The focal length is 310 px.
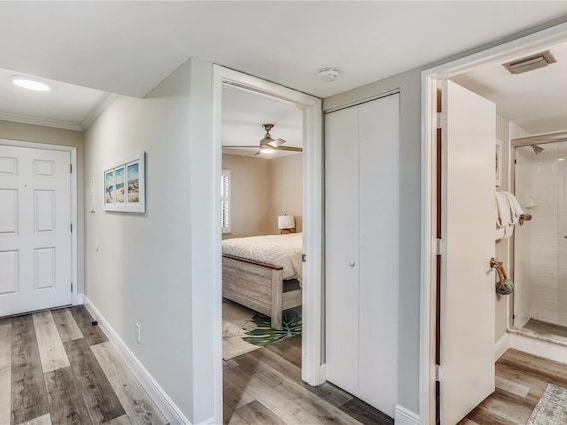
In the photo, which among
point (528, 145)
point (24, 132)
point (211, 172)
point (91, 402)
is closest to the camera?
point (211, 172)

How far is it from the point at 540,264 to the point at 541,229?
14.8 inches

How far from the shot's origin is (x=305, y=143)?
2338mm

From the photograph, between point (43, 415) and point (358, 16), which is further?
point (43, 415)

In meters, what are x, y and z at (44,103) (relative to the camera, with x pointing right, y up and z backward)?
(-2.42, 1.10, -3.15)

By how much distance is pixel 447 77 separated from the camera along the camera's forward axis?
5.79ft

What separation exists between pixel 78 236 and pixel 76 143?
1.21 m

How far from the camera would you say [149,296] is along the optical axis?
2232 mm

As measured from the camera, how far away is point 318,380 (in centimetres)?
236

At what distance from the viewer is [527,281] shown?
11.0ft

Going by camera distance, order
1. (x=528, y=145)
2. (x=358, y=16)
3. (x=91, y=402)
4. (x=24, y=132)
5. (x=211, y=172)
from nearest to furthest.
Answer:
(x=358, y=16) < (x=211, y=172) < (x=91, y=402) < (x=528, y=145) < (x=24, y=132)

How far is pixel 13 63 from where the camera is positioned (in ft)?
5.70

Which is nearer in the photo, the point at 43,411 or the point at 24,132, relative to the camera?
the point at 43,411

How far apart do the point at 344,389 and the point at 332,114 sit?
2.00 m

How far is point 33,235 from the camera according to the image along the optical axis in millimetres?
3775

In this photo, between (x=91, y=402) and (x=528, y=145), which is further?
(x=528, y=145)

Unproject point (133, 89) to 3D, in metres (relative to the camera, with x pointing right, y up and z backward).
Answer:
(-1.04, 0.86, -2.17)

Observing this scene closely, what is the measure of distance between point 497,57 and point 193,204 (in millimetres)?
1696

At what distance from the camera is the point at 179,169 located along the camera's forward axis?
1.83 meters

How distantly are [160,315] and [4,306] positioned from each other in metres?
2.91

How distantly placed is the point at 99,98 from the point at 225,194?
3.45 metres

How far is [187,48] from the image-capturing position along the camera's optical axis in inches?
62.9

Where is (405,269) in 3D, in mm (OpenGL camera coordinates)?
(721, -339, -1868)
